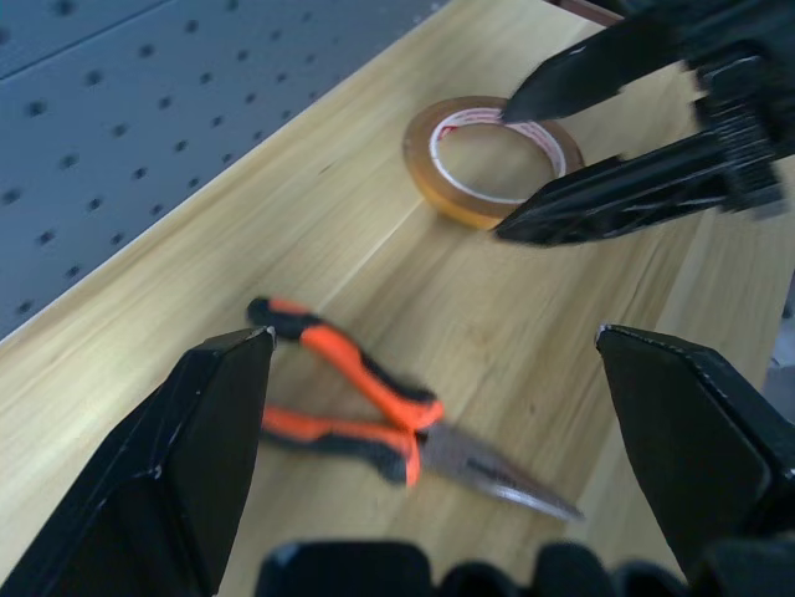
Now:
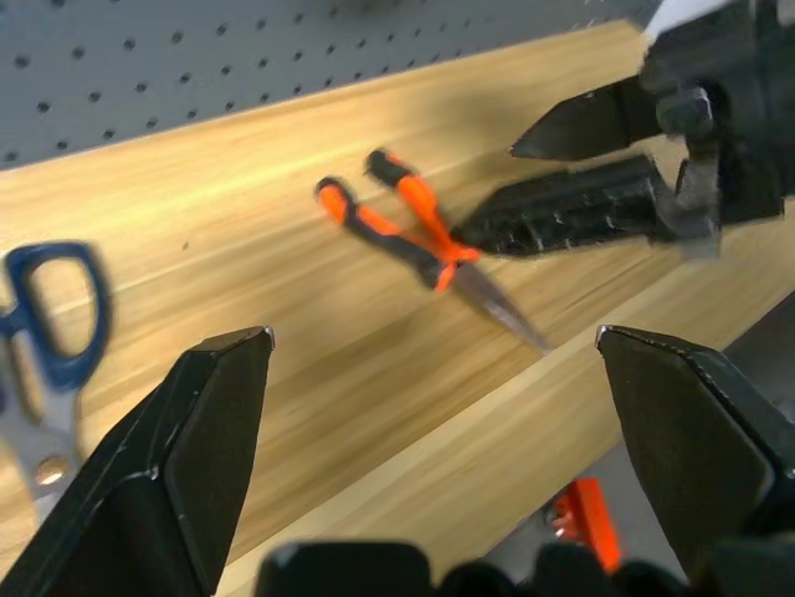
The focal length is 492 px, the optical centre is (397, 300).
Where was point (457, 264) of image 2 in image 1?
[421, 437]
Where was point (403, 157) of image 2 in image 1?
[293, 293]
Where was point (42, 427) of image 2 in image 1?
out of view
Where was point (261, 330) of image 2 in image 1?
on the gripper
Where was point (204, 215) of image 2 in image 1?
[45, 516]
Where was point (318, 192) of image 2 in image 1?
hidden
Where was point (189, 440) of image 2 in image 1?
on the gripper
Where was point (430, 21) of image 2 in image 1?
[262, 89]
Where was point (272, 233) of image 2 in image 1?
hidden
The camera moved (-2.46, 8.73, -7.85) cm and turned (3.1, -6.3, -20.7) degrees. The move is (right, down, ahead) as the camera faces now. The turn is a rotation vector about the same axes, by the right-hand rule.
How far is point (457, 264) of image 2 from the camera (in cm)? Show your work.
Match in image 1: (421, 437)
Lens distortion: small
With the camera's turn undone = (421, 437) rotated by (-3.1, 6.3, 20.7) degrees = (419, 476)
Parallax in y = 476 - 264 = 212 px
Pixels from centre = 476 - 300 = 176 px
Depth = (focal length * move down - pixels from centre * move ahead) / parallax = (492 * 8.73 - 176 * (-7.85)) / 212 = (4295.16 - (-1381.6)) / 212 = 5676.76 / 212 = 26.8 cm
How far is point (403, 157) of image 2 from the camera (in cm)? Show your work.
Match in image 1: (293, 293)
Lens distortion: small
With the camera's turn undone = (293, 293) rotated by (-3.1, 6.3, 20.7) degrees = (352, 293)
Parallax in y = 293 - 157 = 136 px
Pixels from centre = 293 - 300 = -7 px
Depth = (focal length * move down - pixels from centre * move ahead) / parallax = (492 * 8.73 - (-7) * (-7.85)) / 136 = (4295.16 - 54.95) / 136 = 4240.21 / 136 = 31.2 cm
